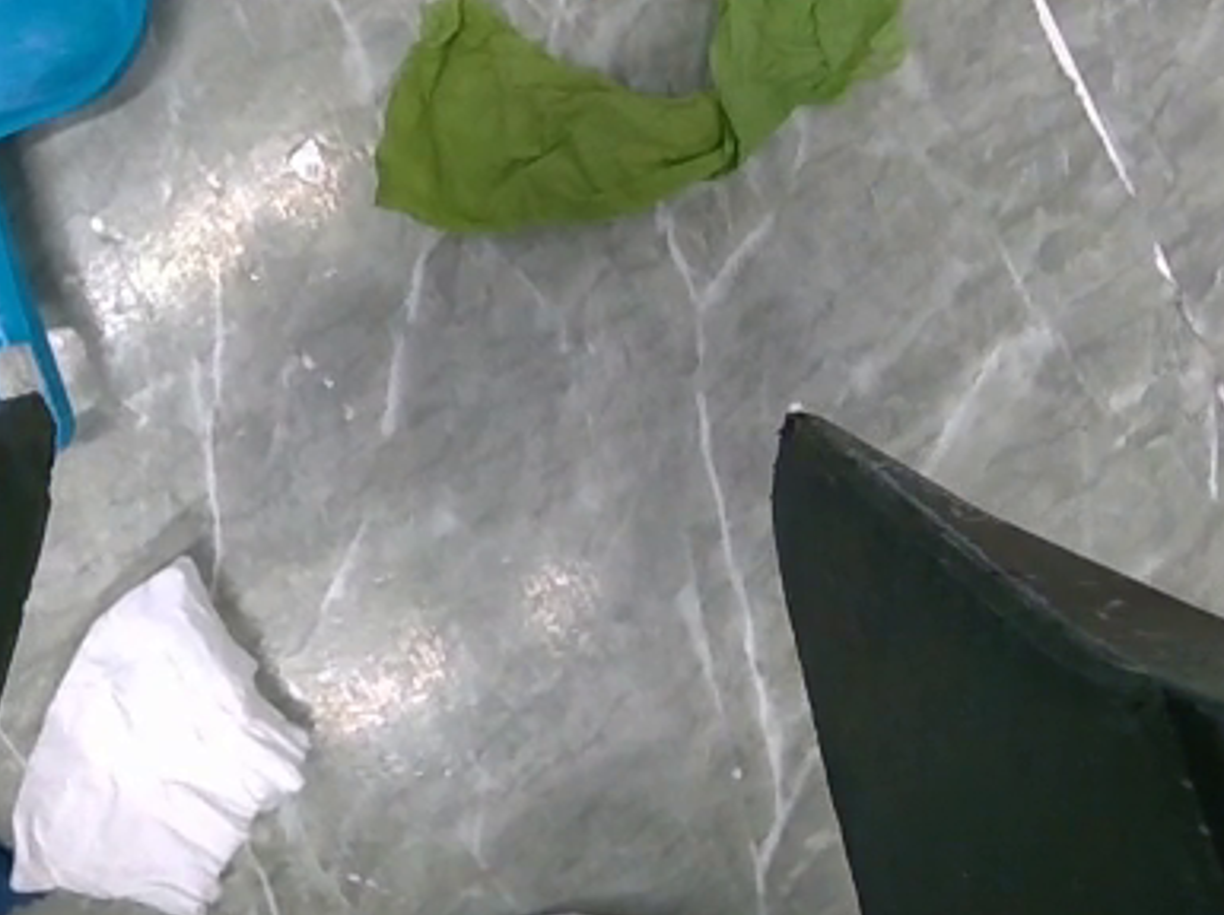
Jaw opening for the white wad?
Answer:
Approximately 5.9 cm.
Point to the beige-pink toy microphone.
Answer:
Can't see any beige-pink toy microphone.
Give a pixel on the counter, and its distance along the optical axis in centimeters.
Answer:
(1038, 316), 31.2 cm
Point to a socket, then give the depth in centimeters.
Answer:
Not found.
